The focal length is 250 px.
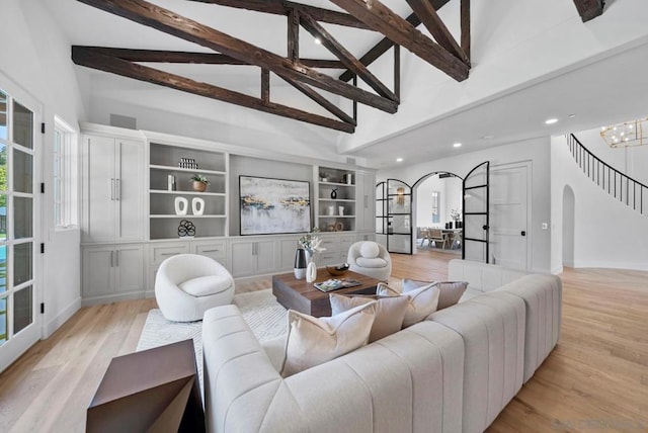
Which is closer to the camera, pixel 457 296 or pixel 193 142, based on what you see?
pixel 457 296

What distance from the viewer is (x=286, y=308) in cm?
315

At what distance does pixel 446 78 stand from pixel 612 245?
5.74 meters

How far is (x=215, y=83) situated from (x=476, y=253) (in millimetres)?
6621

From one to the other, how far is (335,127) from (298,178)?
4.30 feet

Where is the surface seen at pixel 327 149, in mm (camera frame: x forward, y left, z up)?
(6035, -86, 1626)

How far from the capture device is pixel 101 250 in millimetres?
3393

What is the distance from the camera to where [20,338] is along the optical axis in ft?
7.18

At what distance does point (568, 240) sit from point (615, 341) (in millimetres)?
4601

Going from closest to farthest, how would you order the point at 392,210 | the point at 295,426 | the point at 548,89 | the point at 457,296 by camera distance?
the point at 295,426, the point at 457,296, the point at 548,89, the point at 392,210

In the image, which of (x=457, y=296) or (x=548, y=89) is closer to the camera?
(x=457, y=296)

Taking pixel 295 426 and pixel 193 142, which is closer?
pixel 295 426

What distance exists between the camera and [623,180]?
580 centimetres

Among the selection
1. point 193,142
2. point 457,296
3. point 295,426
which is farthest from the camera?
point 193,142

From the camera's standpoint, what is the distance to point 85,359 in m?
2.17

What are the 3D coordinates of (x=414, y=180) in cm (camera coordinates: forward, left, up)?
(756, -274, 109)

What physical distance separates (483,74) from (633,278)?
16.5 feet

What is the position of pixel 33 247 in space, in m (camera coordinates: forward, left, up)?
(2.33, 2.71, -0.29)

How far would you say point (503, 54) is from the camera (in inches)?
115

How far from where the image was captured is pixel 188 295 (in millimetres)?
2773

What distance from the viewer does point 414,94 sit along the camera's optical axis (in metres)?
4.03

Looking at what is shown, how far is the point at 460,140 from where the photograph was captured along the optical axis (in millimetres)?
5020

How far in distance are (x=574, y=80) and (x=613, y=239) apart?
5072 millimetres
